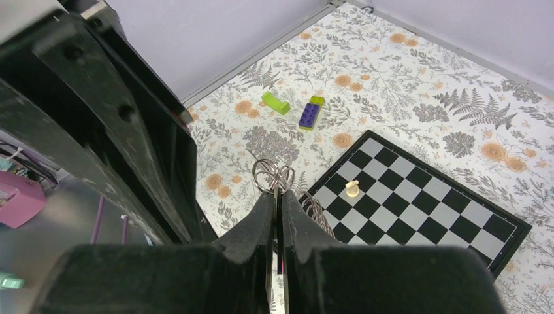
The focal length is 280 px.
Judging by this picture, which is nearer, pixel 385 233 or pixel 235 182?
pixel 385 233

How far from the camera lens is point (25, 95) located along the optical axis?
12.5cm

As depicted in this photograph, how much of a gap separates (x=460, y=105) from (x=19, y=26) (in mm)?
698

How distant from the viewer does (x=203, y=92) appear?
0.823 metres

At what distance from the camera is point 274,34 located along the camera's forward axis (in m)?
0.927

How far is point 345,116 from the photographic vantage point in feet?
2.146

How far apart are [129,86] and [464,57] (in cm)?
76.2

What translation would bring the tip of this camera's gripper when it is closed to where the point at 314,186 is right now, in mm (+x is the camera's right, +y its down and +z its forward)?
(70, 34, 410)

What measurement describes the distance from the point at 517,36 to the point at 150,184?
2.478 feet

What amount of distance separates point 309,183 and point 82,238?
532 millimetres

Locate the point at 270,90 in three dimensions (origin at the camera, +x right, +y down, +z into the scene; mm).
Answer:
(-25, -185, 750)

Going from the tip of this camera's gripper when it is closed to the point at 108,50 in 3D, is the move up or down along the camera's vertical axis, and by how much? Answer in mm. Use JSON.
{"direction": "up", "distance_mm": 70}

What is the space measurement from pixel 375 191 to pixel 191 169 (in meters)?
0.415

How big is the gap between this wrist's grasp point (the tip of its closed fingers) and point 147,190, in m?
0.071

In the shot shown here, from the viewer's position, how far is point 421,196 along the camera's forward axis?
0.503 metres

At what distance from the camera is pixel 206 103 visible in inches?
30.76

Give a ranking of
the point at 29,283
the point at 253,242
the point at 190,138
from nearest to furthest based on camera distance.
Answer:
the point at 253,242 < the point at 190,138 < the point at 29,283

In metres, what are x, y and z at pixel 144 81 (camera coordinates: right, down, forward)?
(-0.081, -0.047, 0.168)

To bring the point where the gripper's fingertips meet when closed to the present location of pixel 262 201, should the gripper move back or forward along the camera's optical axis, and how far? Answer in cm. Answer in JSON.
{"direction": "back", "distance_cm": 2.8}

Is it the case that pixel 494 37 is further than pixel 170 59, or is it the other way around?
pixel 170 59

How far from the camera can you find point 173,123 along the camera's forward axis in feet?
0.587

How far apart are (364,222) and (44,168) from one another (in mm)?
816

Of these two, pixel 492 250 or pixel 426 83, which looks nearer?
pixel 492 250

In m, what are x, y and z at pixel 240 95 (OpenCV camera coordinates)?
(-0.107, -0.177, 0.768)

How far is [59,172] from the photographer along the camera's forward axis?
76.7 cm

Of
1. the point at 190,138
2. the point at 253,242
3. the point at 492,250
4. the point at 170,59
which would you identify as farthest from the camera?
the point at 170,59

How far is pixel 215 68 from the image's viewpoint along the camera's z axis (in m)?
0.880
